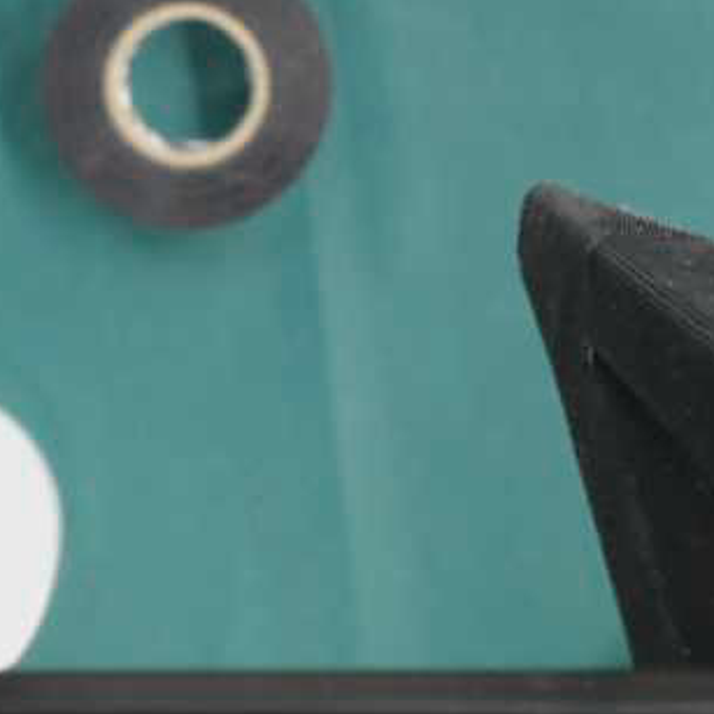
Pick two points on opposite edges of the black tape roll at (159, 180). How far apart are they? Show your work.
Actual size ≈ 6.6 cm
Edges: (45, 84), (329, 84)
Size in the image = 329 - 45 = 284 px
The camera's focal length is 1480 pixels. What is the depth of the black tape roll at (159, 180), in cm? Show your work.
Distance from the camera = focal length * actual size / size in the image = 1480 * 6.6 / 284 = 34.4 cm
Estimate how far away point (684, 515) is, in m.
0.129
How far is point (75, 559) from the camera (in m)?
0.369
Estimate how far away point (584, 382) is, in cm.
14.6
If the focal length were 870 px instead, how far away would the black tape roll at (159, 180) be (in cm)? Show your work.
Distance from the camera = focal length * actual size / size in the image = 870 * 6.6 / 284 = 20.2 cm
